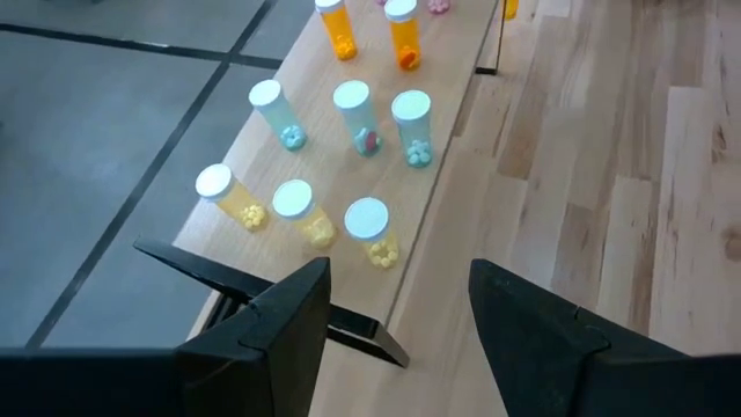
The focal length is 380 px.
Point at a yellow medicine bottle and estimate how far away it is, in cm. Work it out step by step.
Position in the image: (220, 189)
Edge pixels: (222, 209), (244, 187)
Apparent size = √((244 - 222)² + (209 - 187)²) = 31 px
Physical size ≈ 2.2 cm
Distance from the camera = focal length × physical size / apparent size = 380 × 2.2 / 31 = 27.0 cm
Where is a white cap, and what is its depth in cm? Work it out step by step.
Position in the image: (366, 214)
Edge pixels: (344, 219), (388, 219)
Apparent size = 388 - 344 = 44 px
Physical size ≈ 2.6 cm
Distance from the camera = focal length × physical size / apparent size = 380 × 2.6 / 44 = 22.5 cm
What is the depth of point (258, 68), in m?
1.954
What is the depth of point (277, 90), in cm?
28.8
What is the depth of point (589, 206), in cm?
40.8
